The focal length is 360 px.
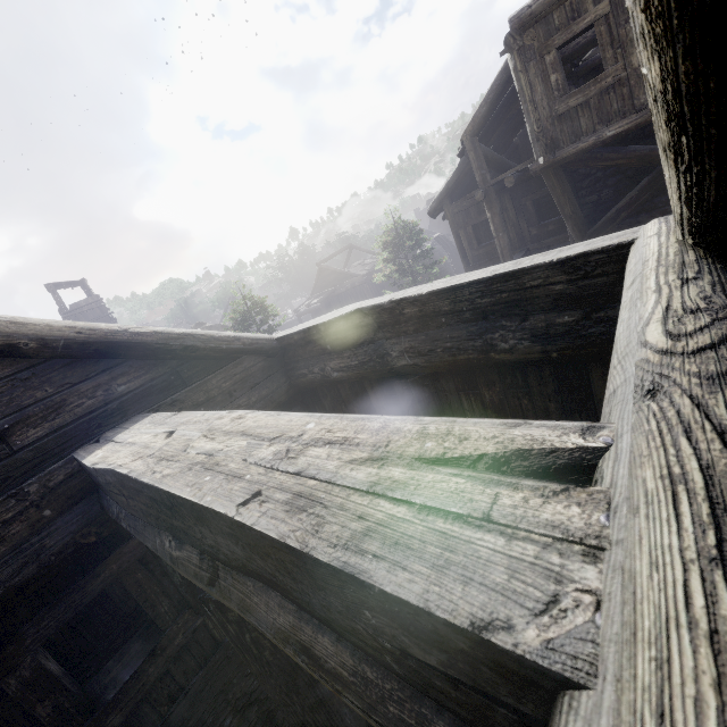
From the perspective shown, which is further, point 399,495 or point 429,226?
point 429,226

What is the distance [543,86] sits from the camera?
322 inches

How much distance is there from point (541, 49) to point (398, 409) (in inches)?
349

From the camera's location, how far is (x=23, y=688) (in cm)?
297

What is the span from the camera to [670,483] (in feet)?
2.15

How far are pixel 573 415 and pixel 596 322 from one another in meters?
1.01

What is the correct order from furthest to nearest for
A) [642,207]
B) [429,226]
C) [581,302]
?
[429,226], [642,207], [581,302]

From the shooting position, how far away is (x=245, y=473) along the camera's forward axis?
1.47 meters

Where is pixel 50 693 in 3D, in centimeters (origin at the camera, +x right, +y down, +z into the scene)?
(-266, 281, 309)

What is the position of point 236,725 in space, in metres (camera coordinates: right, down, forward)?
(-1.54, 4.41, 4.43)

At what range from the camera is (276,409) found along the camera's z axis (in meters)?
5.04

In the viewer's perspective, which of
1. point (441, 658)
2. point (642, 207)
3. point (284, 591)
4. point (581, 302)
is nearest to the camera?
point (441, 658)

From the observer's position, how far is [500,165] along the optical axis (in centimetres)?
1295

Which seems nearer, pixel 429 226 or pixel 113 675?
pixel 113 675

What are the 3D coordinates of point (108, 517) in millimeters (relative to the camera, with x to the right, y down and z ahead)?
(-2354, 1421, 3355)

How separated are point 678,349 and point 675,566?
0.68 meters

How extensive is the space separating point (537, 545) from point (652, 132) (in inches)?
485

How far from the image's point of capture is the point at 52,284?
32.3 metres

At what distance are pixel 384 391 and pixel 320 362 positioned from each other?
87cm

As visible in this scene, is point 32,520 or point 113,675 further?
point 113,675

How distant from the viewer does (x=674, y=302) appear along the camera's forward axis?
1.21 meters

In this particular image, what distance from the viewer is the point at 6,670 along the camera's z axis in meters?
2.88

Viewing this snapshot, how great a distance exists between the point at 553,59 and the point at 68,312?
39.1 metres
